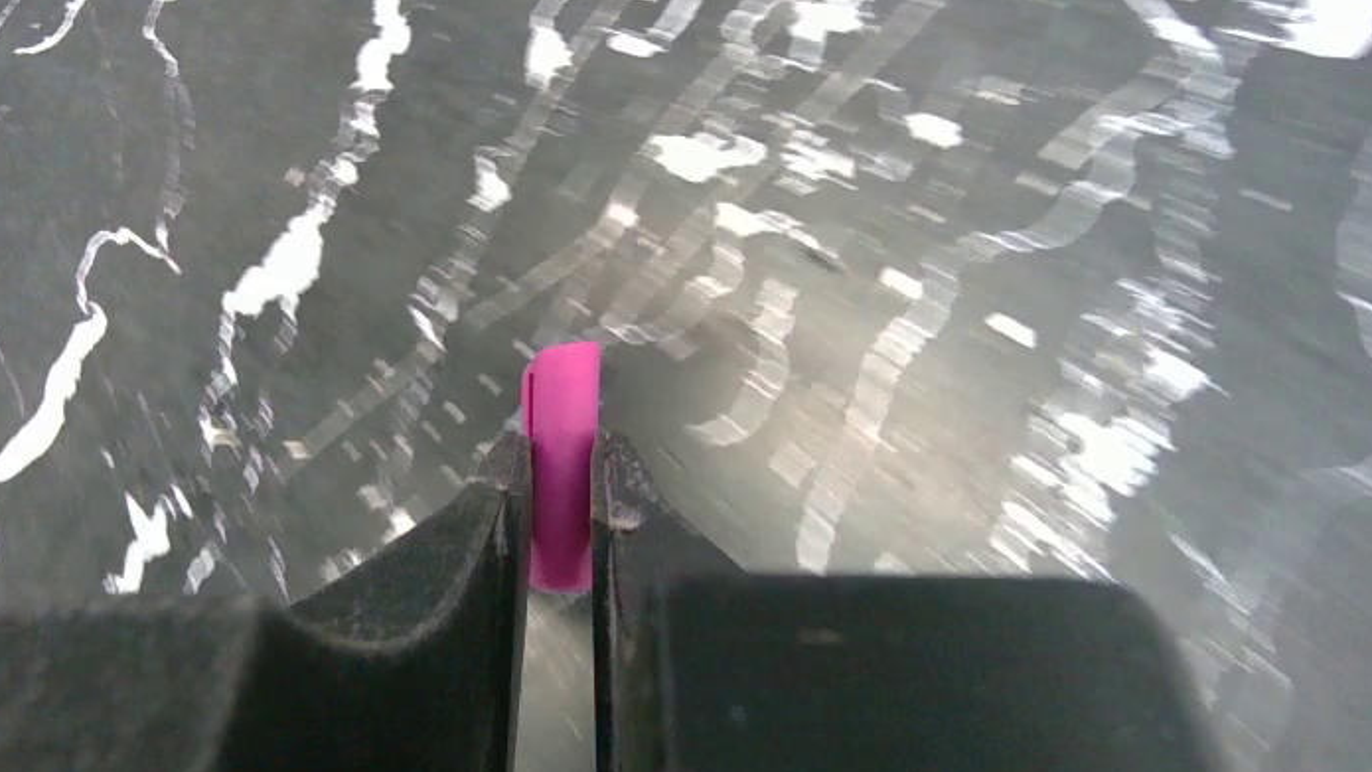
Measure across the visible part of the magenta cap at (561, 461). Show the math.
True size ≈ 4.2 cm
Opposite edges: (561, 344), (561, 593)
Apparent size = 593 − 344 = 249 px
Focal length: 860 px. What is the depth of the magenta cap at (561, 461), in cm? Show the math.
Depth = focal length × true size / apparent size = 860 × 4.2 / 249 = 14.5 cm
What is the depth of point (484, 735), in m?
0.082
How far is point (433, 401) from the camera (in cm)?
20.0
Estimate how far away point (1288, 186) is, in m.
0.191
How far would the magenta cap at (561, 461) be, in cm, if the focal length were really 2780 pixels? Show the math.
Depth = focal length × true size / apparent size = 2780 × 4.2 / 249 = 46.9 cm
